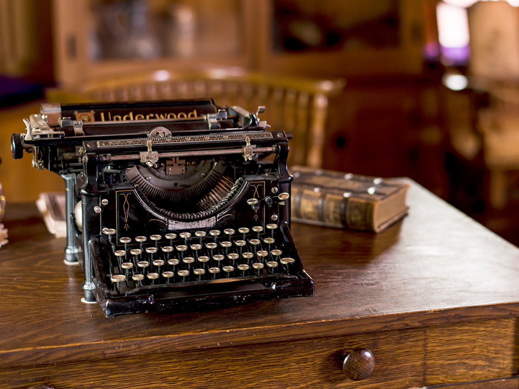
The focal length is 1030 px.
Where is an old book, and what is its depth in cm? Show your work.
Pixel: (346, 199)
Edge pixels: (292, 193), (407, 207)
Size in pixels = sqrt((407 - 292)^2 + (207 - 193)^2) = 116 px
Physical size: about 17.5 cm
Distance = focal length * physical size / size in pixels = 1030 * 17.5 / 116 = 155.4 cm
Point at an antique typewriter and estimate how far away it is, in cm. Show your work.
Pixel: (172, 203)
Edge pixels: (13, 133), (312, 283)
Size in pixels = sqrt((312 - 13)^2 + (283 - 133)^2) = 335 px
Physical size: about 41.9 cm
Distance = focal length * physical size / size in pixels = 1030 * 41.9 / 335 = 128.8 cm
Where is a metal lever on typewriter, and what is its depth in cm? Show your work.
Pixel: (268, 200)
Edge pixels: (247, 203), (290, 196)
Size in pixels = sqrt((290 - 247)^2 + (203 - 196)^2) = 44 px
Physical size: about 5.6 cm
Distance = focal length * physical size / size in pixels = 1030 * 5.6 / 44 = 131.1 cm
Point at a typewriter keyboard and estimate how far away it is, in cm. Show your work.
Pixel: (196, 257)
Edge pixels: (104, 262), (291, 252)
Size in pixels = sqrt((291 - 104)^2 + (262 - 252)^2) = 187 px
Physical size: about 23.2 cm
Distance = focal length * physical size / size in pixels = 1030 * 23.2 / 187 = 127.8 cm
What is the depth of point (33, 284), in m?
1.31
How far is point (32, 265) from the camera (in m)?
1.38
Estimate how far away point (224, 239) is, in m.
1.31
